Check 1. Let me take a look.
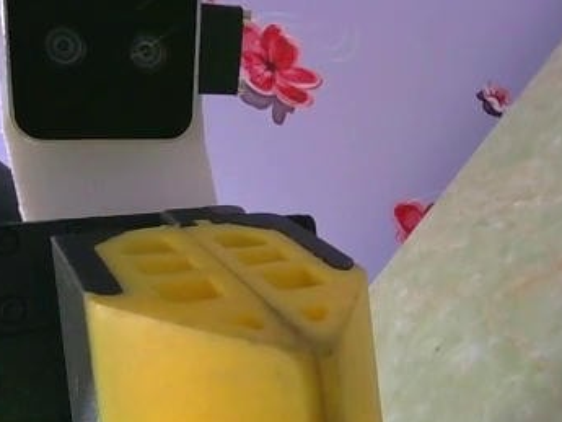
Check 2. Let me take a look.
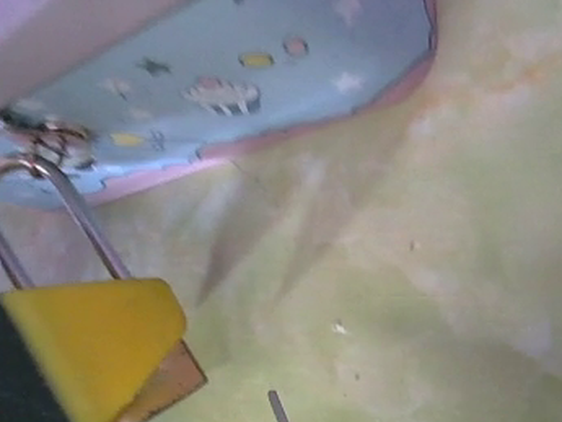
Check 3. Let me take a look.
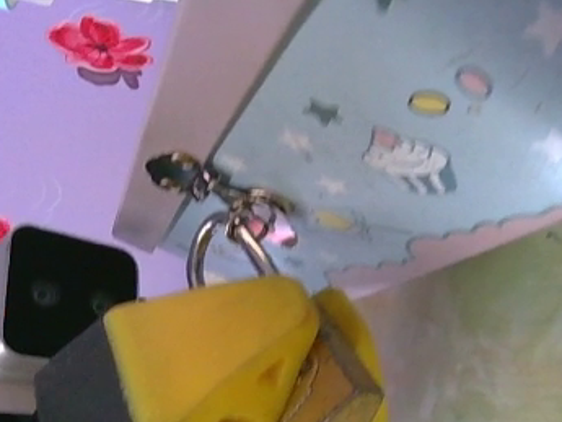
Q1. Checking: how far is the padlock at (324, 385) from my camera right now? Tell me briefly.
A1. 4.4 inches from the camera.

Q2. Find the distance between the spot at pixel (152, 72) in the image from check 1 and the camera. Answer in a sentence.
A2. It's about 6.0 inches away.

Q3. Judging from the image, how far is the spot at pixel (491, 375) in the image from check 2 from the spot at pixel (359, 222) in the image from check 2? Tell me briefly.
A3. Close to 1.8 inches.

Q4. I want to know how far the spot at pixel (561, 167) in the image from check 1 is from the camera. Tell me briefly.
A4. Roughly 20.5 inches from the viewpoint.

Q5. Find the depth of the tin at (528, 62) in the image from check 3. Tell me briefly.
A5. Somewhere near 3.8 inches.

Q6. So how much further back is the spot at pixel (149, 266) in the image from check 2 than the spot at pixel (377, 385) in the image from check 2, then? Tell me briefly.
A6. Roughly 2.7 inches.

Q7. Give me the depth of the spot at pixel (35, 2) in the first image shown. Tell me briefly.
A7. 5.4 inches.

